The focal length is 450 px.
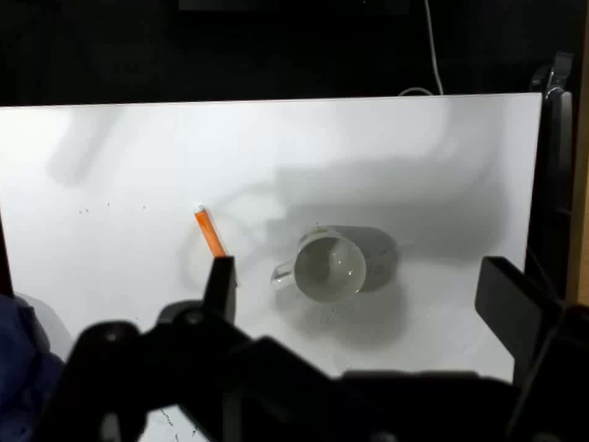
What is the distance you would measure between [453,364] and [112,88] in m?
1.271

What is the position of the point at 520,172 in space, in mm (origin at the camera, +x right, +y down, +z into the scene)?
(324, -70, 666)

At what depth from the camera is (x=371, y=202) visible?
25.95 inches

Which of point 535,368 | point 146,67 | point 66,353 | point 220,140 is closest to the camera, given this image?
point 535,368

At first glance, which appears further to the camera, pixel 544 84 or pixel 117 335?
pixel 544 84

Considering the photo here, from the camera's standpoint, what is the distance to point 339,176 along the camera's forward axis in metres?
0.646

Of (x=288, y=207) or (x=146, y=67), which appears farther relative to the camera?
(x=146, y=67)

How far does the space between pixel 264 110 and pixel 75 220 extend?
0.313 m

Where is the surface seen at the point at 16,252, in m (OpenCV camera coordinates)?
(-0.407, 0.046, 0.639)

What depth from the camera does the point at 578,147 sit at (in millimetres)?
674

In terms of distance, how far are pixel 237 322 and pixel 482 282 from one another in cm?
56.9

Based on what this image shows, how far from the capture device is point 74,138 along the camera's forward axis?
60.6 centimetres

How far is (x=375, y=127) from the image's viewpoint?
2.075 ft

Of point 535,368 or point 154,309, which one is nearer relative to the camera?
point 535,368

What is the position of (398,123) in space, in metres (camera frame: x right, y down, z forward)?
(0.143, -0.135, 0.633)

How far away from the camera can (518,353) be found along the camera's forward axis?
0.452ft

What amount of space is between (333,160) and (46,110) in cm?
39.8

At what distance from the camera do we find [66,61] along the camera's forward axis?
4.588 feet

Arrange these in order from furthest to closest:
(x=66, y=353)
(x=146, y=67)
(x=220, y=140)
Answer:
(x=146, y=67) → (x=66, y=353) → (x=220, y=140)

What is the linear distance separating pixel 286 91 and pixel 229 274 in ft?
4.517

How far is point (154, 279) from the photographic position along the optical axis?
2.179 feet

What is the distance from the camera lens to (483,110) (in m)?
0.638

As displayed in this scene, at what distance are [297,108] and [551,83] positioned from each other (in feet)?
3.411
